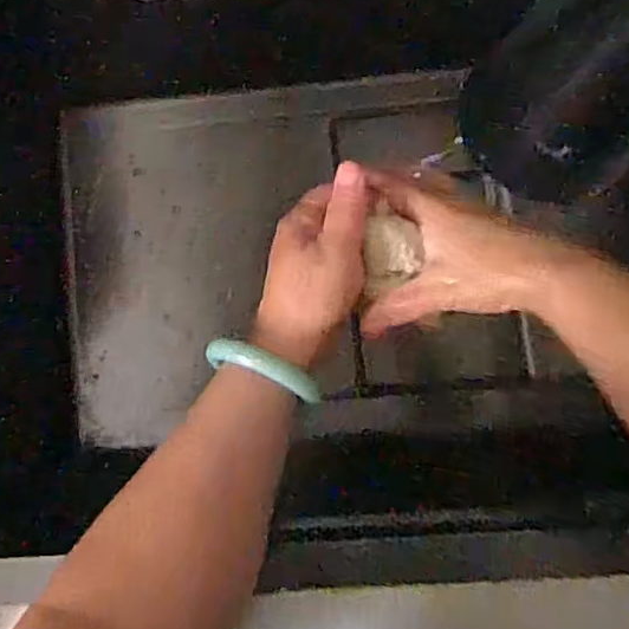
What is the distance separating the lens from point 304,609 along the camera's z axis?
0.422 meters

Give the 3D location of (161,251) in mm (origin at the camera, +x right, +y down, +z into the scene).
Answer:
(-141, -59, 604)

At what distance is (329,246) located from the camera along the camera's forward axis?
398 mm

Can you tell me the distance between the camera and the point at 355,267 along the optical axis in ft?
1.339

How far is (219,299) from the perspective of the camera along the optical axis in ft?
2.015

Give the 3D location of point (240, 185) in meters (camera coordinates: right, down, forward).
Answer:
(-0.068, -0.120, 0.606)

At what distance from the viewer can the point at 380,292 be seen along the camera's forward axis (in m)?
0.420

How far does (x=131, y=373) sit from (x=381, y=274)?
283mm

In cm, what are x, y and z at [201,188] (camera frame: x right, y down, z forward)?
(-10.4, -11.7, 60.4)

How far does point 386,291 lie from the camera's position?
1.374ft

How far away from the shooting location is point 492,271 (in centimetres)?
39.6

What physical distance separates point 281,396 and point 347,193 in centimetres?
12.4

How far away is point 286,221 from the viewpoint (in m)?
0.418

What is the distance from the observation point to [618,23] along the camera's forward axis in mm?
471
